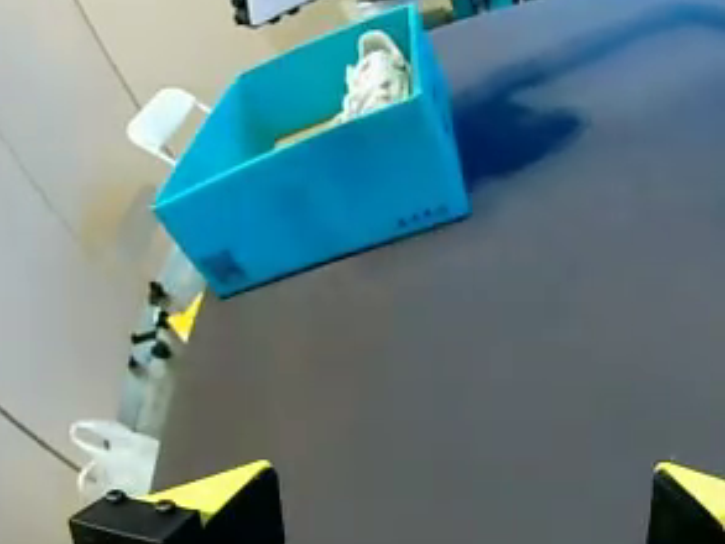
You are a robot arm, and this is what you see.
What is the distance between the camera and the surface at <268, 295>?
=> 56.3 cm
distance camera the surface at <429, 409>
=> 37.2 cm
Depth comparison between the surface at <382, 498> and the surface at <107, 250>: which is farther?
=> The surface at <107, 250>
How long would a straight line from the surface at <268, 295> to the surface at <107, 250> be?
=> 175.2 cm
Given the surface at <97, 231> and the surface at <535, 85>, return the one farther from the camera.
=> The surface at <97, 231>
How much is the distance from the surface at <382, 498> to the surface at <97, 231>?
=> 201.7 cm
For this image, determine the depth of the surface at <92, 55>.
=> 207.6 cm
